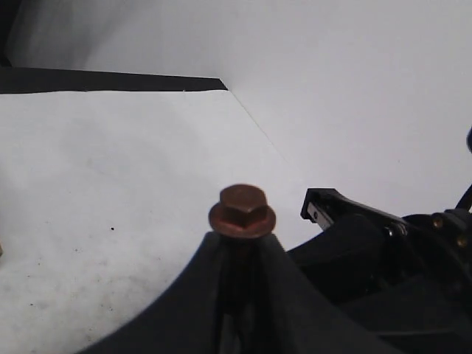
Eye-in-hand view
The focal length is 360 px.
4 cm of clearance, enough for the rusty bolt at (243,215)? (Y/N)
Y
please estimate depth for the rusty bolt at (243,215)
~9.7 cm
